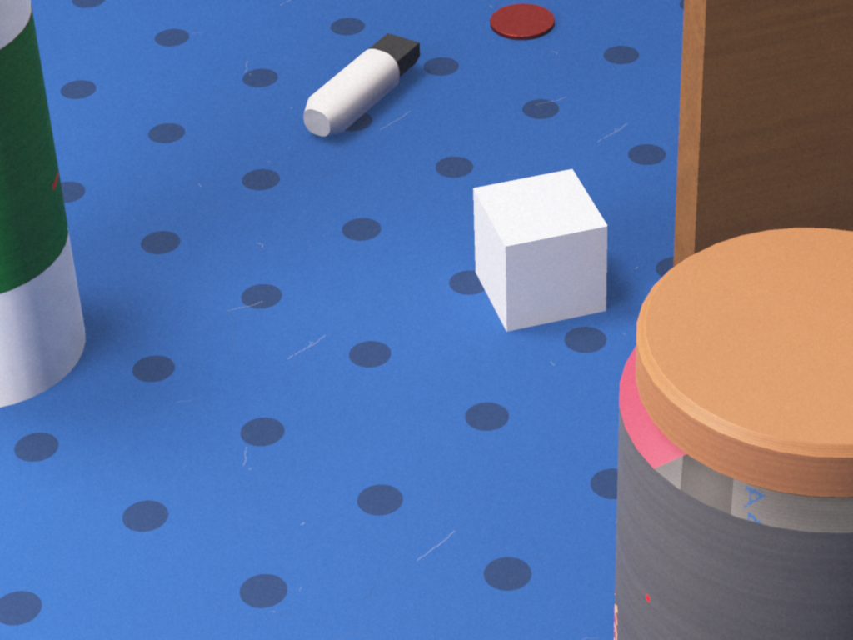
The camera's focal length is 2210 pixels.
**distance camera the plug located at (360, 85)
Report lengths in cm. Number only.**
76.3

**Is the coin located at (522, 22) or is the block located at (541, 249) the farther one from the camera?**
coin

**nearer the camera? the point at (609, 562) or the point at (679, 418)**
point at (679, 418)

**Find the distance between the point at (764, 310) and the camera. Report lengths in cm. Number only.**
49.4

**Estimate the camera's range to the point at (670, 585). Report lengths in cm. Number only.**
49.7

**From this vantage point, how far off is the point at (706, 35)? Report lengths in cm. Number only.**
59.5

